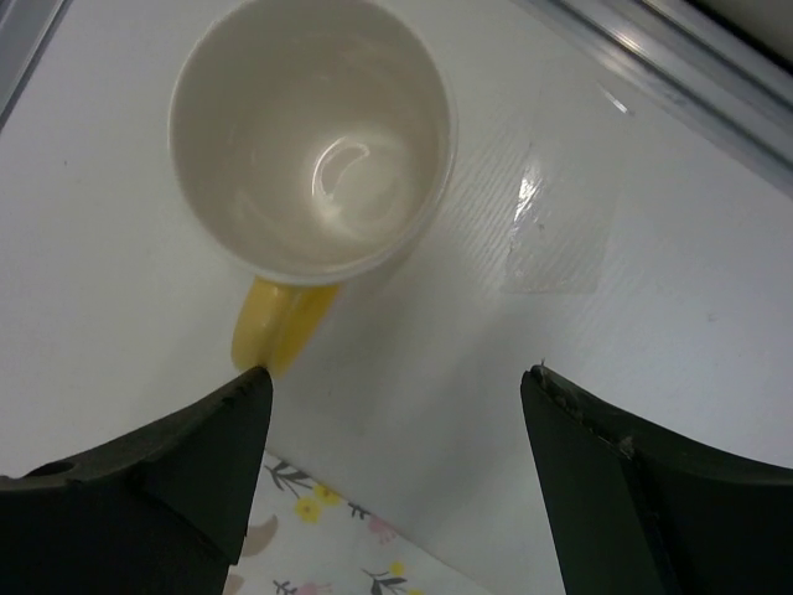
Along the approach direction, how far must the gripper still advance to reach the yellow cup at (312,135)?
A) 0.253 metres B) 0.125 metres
B)
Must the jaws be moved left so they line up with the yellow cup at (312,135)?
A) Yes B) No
A)
